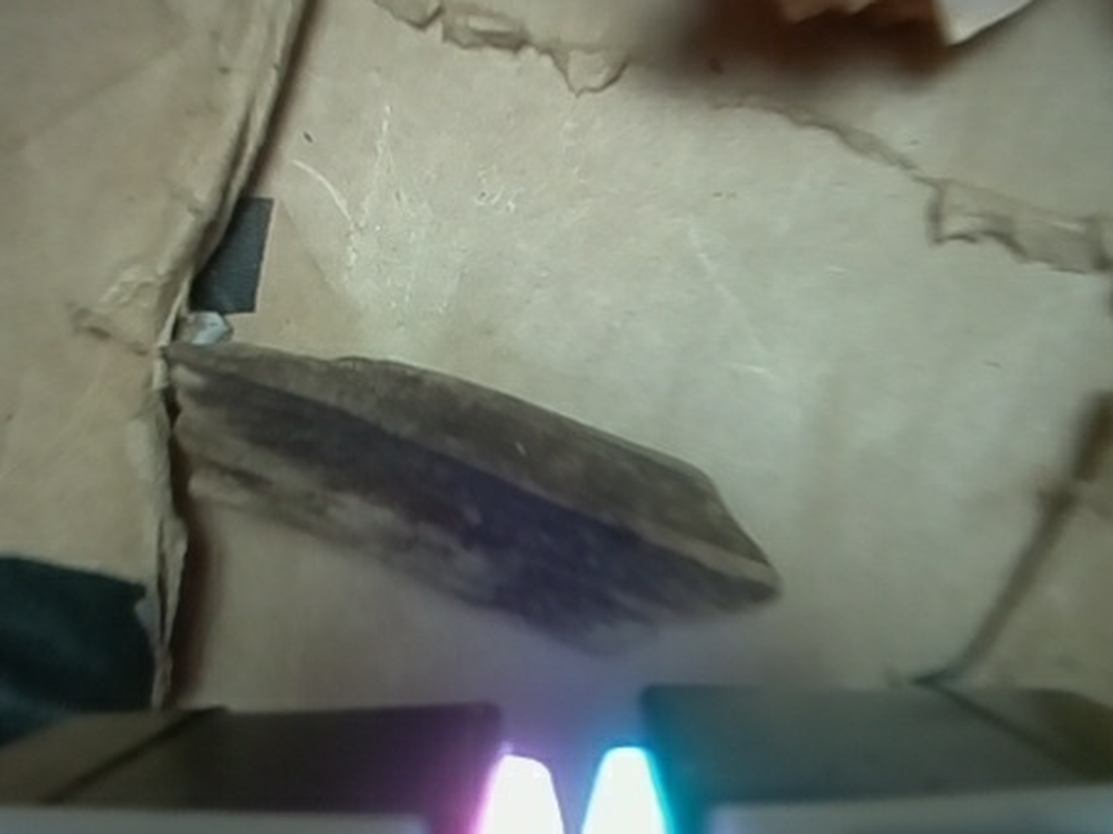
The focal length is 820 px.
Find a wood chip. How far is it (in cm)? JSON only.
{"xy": [462, 489], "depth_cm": 9.3}
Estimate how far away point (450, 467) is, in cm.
9.2
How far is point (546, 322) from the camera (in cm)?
9.7
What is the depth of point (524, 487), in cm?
9.2
